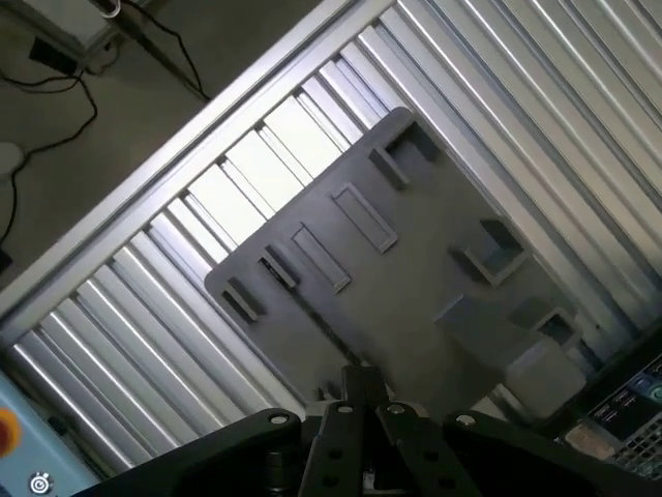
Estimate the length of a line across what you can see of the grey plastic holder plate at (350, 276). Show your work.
True size ≈ 21.4 cm
Opposite edges: (301, 192), (481, 395)
Apparent size = √((481 - 301)² + (395 - 192)²) = 271 px
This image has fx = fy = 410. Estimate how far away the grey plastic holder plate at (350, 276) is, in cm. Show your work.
Distance from the camera = focal length · true size / apparent size = 410 · 21.4 / 271 = 32.4 cm
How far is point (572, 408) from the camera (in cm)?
31.3
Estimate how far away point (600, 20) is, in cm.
31.4
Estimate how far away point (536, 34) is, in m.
0.314
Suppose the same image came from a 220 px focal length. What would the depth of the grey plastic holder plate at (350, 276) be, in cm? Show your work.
Distance from the camera = focal length · true size / apparent size = 220 · 21.4 / 271 = 17.4 cm
